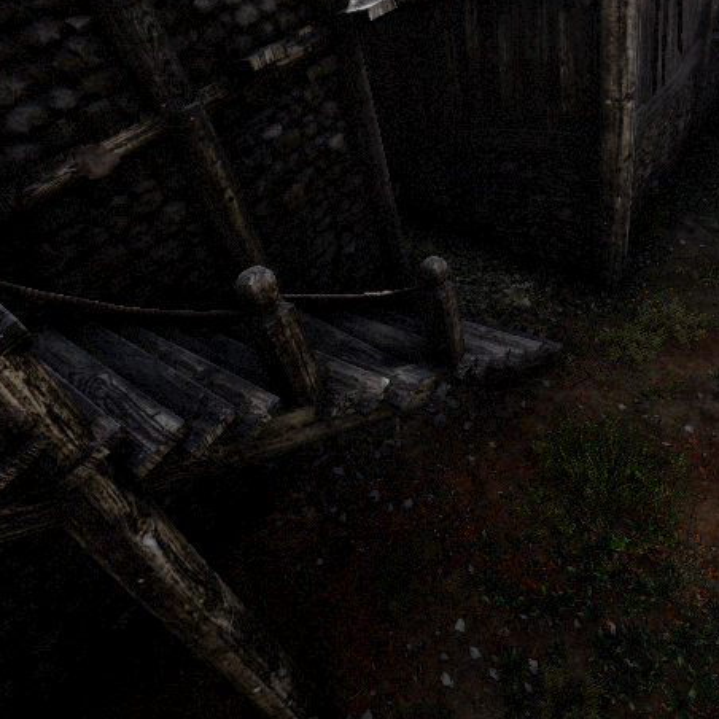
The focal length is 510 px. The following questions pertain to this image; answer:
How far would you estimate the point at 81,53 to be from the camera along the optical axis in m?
3.88

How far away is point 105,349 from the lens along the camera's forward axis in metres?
4.09

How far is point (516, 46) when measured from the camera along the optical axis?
7394 mm

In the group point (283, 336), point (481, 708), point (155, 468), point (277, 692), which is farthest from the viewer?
point (481, 708)

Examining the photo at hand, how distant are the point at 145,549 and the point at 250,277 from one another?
1.76 metres

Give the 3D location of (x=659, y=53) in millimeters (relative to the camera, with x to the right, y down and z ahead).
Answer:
(4780, -4922, 7860)

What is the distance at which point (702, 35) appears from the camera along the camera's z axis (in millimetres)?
9758

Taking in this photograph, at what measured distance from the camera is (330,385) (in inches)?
163

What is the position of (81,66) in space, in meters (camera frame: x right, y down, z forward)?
(-2.29, -2.42, 3.90)

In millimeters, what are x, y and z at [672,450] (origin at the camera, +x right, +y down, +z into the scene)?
(3963, 1117, 6753)

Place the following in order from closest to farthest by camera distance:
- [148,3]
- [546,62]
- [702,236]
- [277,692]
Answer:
1. [148,3]
2. [277,692]
3. [546,62]
4. [702,236]

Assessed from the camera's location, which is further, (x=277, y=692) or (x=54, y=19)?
(x=277, y=692)

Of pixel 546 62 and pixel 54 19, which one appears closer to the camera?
pixel 54 19

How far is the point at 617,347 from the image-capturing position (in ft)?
25.6

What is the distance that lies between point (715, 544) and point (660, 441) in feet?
4.46

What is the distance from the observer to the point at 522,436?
727 centimetres

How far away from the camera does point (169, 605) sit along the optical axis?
11.2 ft

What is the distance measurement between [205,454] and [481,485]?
4.51 m

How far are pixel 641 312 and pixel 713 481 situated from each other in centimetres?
306

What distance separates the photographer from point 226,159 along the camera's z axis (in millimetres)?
5006

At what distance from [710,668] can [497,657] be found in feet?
6.30

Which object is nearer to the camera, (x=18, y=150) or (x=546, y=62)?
(x=18, y=150)

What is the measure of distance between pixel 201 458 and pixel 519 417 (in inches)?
209
